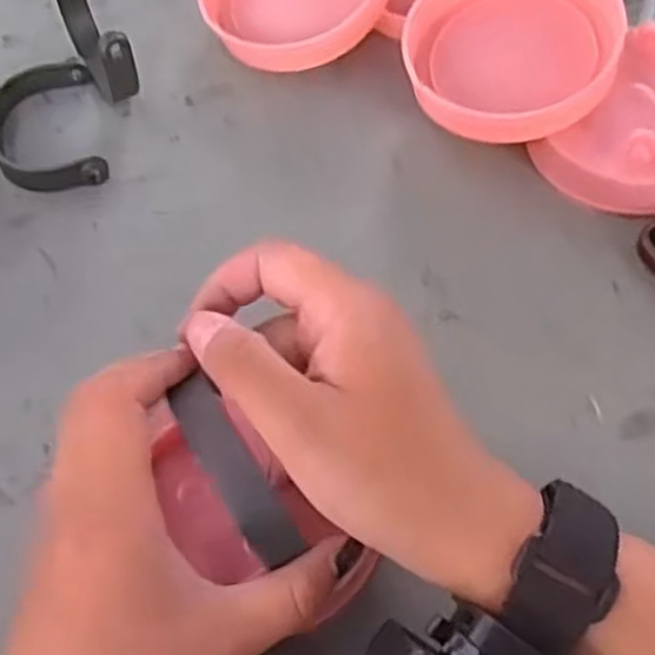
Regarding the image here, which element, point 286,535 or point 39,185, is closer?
point 286,535

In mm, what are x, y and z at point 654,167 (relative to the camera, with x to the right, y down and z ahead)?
(139, -68, 376)

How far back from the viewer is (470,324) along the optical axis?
36.6 cm

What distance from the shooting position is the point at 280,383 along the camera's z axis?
0.250 metres

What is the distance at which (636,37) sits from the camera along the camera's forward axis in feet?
1.345

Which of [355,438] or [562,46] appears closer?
[355,438]

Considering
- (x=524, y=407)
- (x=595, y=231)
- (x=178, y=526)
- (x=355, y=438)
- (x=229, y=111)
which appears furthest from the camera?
(x=229, y=111)

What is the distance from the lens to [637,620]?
9.60 inches

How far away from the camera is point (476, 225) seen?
395 mm

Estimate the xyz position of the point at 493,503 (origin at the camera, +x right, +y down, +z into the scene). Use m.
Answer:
(0.047, 0.050, 0.249)

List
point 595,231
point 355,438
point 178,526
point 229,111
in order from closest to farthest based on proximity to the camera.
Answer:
point 355,438, point 178,526, point 595,231, point 229,111

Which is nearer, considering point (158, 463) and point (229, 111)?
point (158, 463)

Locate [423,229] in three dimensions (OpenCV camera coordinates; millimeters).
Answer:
(43, -44, 394)

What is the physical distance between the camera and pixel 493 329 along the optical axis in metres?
0.365

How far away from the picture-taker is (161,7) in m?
0.469

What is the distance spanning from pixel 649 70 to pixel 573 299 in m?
0.117

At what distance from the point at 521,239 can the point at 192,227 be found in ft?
0.487

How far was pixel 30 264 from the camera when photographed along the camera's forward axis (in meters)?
0.386

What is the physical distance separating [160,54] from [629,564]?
33.5 centimetres

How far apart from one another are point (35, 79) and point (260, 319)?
222 millimetres

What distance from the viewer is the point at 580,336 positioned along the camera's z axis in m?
0.365

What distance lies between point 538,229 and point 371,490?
191mm
